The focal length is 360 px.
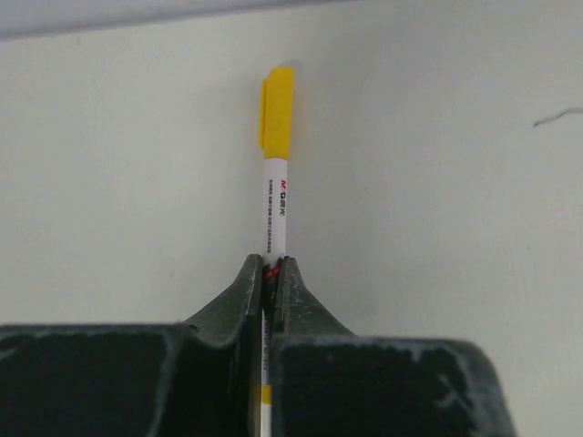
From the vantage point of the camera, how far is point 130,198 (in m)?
0.172

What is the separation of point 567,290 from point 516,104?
0.090 meters

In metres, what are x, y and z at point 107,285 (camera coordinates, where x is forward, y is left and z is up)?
(0.171, 0.088, -0.031)

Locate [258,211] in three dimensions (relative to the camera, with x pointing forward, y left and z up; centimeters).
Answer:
(16.9, 1.5, 0.4)

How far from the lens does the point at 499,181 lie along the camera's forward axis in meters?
0.165

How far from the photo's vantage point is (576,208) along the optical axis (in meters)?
0.163

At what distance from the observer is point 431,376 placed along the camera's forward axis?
3.1 centimetres

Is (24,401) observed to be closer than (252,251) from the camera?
Yes

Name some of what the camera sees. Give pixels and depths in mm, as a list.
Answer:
- capped pen [275, 214]: 143 mm
- yellow cap [278, 113]: 138 mm

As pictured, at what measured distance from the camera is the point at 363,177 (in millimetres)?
167

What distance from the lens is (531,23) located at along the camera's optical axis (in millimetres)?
166

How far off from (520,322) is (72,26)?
0.839 feet

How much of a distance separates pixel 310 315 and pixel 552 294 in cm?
14.0

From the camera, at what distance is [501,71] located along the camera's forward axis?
166 millimetres

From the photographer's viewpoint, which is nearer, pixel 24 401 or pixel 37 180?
pixel 24 401

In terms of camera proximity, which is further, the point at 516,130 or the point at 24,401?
the point at 516,130

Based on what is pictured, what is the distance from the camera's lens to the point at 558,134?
0.539 feet

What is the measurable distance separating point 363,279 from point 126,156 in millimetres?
128
